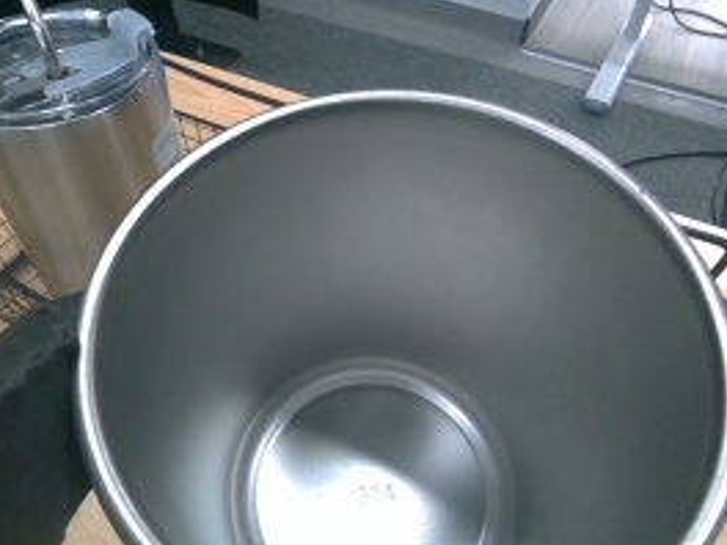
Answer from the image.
Looking at the steel cup at (400, 364) and the spot at pixel (466, 15), the camera sits closer to the steel cup at (400, 364).
In camera coordinates, the spot at pixel (367, 436) has a depth of 122 millimeters.
Seen from the camera, the spot at pixel (97, 59) lies at a depth of 245 millimeters.
Comparing how far the spot at pixel (191, 425) and the spot at pixel (654, 125) are from the camera, the farther is the spot at pixel (654, 125).
The real-world distance between the spot at pixel (654, 125) and the steel cup at (400, 364) is approximately 1620 millimeters.
The spot at pixel (367, 163) is at a depth of 101 millimeters.
The camera is separated from the spot at pixel (196, 513) by 90 millimeters.
